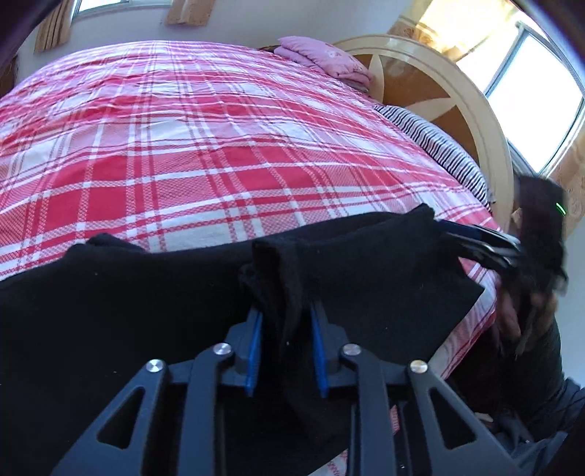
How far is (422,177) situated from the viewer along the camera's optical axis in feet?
1.174

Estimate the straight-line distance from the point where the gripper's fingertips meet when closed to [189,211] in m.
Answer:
0.091

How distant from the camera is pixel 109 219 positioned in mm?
113

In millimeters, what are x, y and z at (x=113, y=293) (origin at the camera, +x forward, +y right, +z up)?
(79, -80, -20)

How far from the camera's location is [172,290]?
3.69 inches

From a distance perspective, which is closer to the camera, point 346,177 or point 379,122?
point 346,177

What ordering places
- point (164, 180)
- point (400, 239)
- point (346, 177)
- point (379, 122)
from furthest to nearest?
point (379, 122), point (346, 177), point (400, 239), point (164, 180)

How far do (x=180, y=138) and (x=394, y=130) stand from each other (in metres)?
0.734

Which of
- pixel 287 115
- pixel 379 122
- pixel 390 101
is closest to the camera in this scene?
pixel 287 115

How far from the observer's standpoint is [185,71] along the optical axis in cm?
31.9

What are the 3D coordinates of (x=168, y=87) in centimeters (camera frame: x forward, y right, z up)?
(25.1, -18.9, 26.0)

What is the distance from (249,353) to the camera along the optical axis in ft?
0.240

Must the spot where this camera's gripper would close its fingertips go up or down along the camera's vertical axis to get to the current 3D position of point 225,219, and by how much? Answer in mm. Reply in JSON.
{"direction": "up", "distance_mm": 56}

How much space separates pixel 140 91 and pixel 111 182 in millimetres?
225

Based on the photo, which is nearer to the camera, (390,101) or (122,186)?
(122,186)

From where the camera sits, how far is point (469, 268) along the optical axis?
0.759 ft

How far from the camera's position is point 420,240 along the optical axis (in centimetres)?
18.5

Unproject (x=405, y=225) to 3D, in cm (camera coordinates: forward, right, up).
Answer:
(18.4, 10.9, 2.2)

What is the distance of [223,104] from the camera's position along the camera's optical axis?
263 millimetres

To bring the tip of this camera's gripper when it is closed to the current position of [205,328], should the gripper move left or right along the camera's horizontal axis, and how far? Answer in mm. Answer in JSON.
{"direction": "left", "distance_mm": 38}

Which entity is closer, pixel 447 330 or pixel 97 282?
pixel 97 282

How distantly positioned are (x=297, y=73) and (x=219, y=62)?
1.195ft

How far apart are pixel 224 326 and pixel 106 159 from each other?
17.3cm

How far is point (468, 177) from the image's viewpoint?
1.883 feet

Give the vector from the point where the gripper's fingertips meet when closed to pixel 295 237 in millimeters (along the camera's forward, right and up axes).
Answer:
(19, 7, 43)

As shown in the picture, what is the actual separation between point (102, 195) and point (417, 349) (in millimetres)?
264
